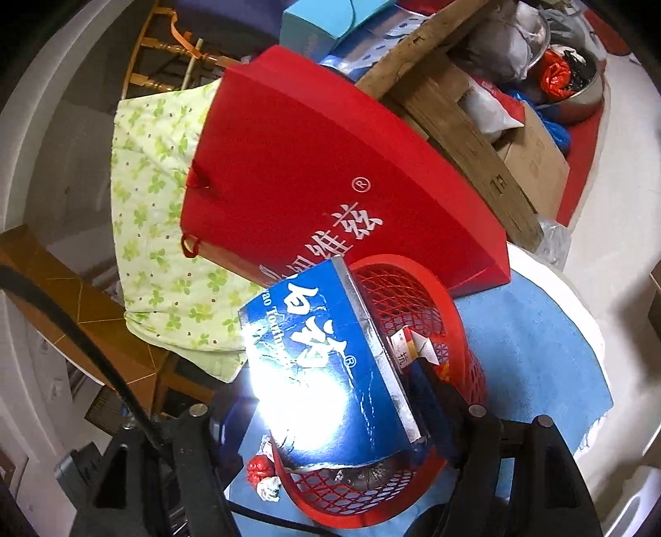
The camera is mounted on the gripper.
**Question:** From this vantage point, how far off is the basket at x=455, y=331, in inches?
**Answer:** The depth of the basket at x=455, y=331 is 5.2 in.

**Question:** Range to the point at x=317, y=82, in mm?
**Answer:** From the viewpoint of this photo, the point at x=317, y=82 is 145 mm away.

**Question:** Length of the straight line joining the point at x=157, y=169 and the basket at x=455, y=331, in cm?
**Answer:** Going straight from the point at x=157, y=169 to the basket at x=455, y=331 covers 134.0 cm.

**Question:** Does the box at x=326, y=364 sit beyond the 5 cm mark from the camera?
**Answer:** yes

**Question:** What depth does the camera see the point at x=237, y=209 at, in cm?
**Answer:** The point at x=237, y=209 appears at a camera distance of 21.5 cm.

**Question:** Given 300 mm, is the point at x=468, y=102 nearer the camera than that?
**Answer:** no

